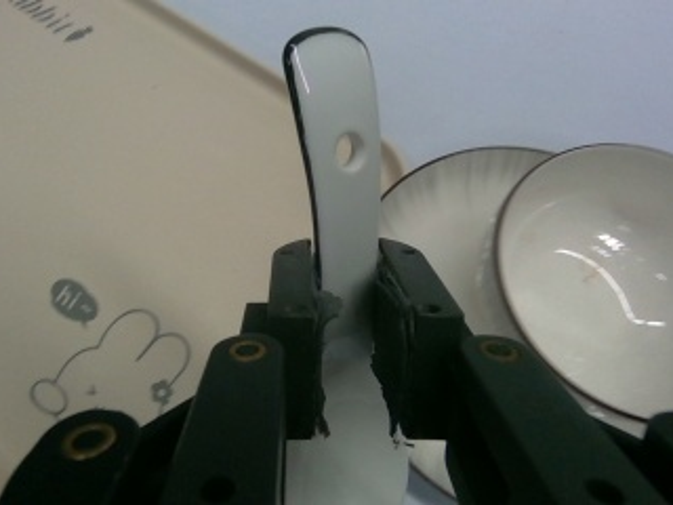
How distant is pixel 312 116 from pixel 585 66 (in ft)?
1.001

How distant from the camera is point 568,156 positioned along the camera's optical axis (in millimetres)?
202

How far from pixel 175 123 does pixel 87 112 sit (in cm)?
5.9

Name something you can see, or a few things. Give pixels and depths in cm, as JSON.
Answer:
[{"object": "white ribbed plate", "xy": [446, 198], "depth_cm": 25.9}, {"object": "white ceramic bowl", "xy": [627, 274], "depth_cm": 22.4}, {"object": "white ceramic spoon", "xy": [337, 135], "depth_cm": 8.3}]

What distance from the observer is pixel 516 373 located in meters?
0.068

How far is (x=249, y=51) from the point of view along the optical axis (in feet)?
1.003

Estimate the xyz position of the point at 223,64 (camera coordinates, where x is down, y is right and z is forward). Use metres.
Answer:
(-0.125, -0.075, 0.298)

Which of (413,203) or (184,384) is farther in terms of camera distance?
(413,203)

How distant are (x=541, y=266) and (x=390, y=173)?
0.098m

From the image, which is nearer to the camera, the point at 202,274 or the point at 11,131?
the point at 202,274

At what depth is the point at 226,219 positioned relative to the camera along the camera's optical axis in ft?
0.860

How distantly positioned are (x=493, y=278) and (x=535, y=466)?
0.142 m

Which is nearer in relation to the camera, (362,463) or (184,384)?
(362,463)

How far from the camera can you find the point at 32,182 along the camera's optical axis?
26.5 centimetres

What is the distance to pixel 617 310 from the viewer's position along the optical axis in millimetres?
225

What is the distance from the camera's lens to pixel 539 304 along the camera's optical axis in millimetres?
226

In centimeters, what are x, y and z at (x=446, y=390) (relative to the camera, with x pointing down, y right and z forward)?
(2.3, 1.9, 7.9)

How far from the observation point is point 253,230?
26.1 cm
